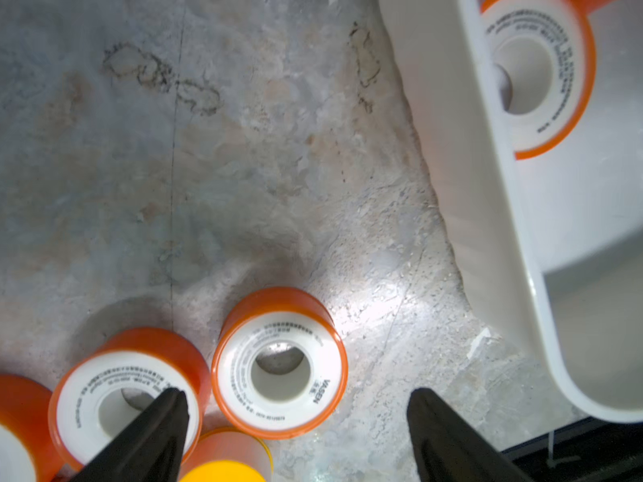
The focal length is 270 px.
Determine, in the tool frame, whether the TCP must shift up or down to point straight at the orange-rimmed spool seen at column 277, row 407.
It's down in the gripper's frame.
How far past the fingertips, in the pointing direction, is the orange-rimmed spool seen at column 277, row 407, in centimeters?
Around 3.4 cm to go.
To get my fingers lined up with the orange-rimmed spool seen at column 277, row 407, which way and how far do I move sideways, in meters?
0.012 m to the left or so.
